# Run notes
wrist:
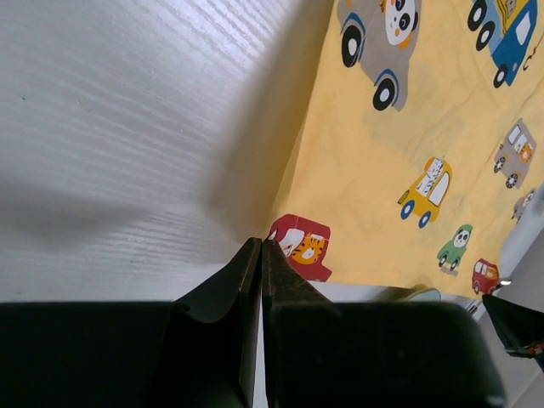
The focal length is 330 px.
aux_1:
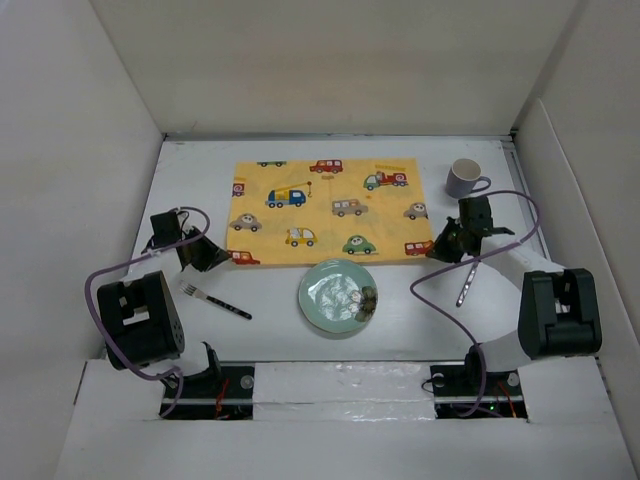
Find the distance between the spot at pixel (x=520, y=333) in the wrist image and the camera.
484 millimeters.
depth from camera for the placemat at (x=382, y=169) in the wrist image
222 millimeters.
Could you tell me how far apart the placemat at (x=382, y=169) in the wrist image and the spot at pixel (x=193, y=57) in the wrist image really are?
147 millimeters.
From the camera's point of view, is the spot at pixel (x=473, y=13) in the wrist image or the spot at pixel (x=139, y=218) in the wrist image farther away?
The spot at pixel (x=473, y=13) in the wrist image.
